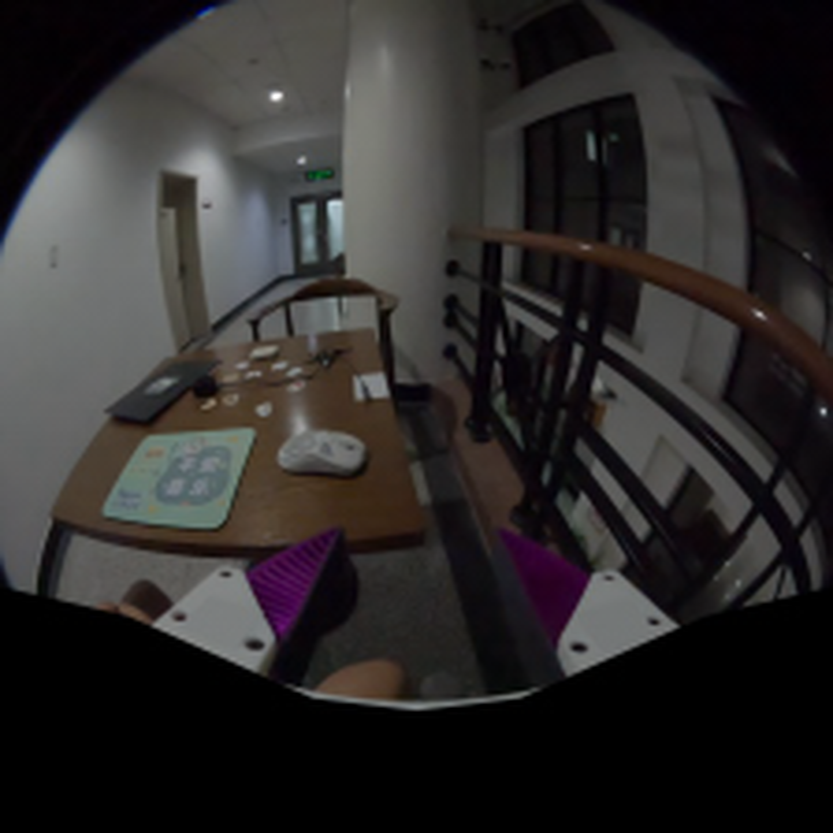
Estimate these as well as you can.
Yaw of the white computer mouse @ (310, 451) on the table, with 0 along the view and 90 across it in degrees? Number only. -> 86
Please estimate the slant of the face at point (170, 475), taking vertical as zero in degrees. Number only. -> 89
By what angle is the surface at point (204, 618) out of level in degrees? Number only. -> 28
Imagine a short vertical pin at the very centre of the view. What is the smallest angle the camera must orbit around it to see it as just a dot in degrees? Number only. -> 57
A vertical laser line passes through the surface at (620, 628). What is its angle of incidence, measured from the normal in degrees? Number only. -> 27
